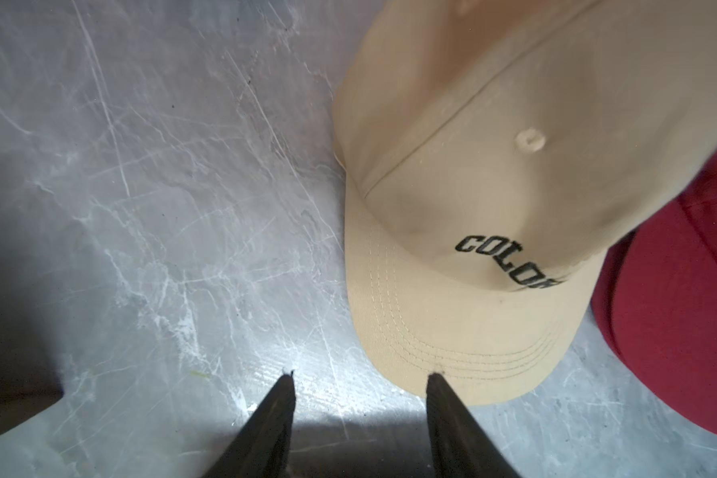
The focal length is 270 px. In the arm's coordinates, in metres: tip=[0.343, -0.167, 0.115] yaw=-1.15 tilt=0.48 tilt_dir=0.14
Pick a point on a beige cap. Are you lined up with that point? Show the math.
Beige cap: pixel (527, 121)
Going straight down, the gripper lands at: (343, 309)
Gap right in the picture ≈ 0.050 m
Gap up in the picture ≈ 0.084 m
Picture right, in the arm's axes = (cos(yaw), sin(yaw)) = (cos(-1.15), sin(-1.15)) = (0.408, -0.913)
Picture up, in the arm's axes = (-sin(yaw), cos(yaw)) = (0.913, 0.408)
Move = gap right × picture right + gap up × picture up = 0.050 × (0.408, -0.913) + 0.084 × (0.913, 0.408) = (0.097, -0.011) m
Target = tip + move = (0.343, -0.167) + (0.097, -0.011) = (0.440, -0.178) m
Distance to move = √(0.097² + (-0.011)²) = 0.098 m
Lined up (within 0.02 m)? 0.098 ≥ 0.02, so no
